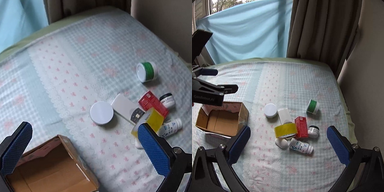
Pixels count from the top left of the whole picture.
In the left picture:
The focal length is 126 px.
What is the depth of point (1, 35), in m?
0.663
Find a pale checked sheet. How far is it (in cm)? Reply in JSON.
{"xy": [65, 77], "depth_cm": 45.5}
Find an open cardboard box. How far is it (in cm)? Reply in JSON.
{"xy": [52, 175], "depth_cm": 31.2}
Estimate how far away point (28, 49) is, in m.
0.532
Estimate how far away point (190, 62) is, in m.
0.556
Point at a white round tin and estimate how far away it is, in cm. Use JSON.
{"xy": [102, 113], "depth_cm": 36.6}
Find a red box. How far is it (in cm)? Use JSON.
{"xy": [152, 103], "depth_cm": 33.2}
